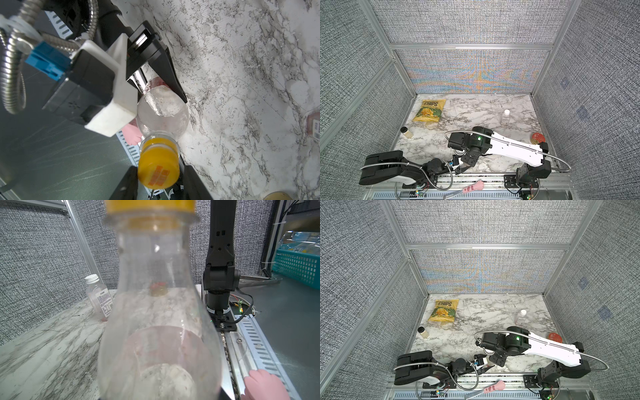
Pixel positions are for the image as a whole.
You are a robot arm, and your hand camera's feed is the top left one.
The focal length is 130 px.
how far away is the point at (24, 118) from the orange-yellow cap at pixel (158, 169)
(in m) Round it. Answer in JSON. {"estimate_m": 0.43}
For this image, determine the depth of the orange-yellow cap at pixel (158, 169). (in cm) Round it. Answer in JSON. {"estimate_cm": 8}
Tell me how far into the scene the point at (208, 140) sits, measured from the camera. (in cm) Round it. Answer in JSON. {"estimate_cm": 35}
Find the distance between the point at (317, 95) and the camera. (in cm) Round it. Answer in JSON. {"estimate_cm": 32}
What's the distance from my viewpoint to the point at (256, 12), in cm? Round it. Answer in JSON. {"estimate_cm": 27}
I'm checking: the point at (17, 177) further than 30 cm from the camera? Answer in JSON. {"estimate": true}
